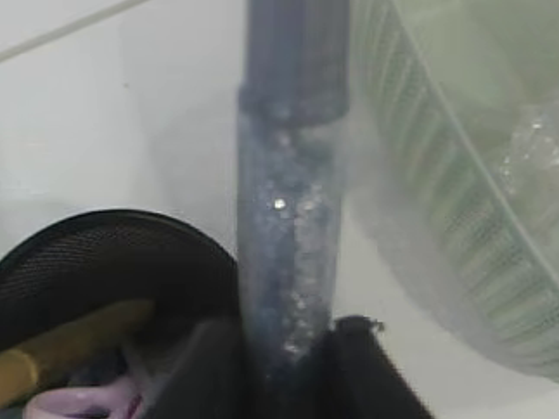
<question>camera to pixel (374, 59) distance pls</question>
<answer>About 33.2 cm.</answer>
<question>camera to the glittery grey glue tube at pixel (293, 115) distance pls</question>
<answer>About 9.5 cm.</answer>
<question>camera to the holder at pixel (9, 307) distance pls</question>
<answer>About 23.9 cm.</answer>
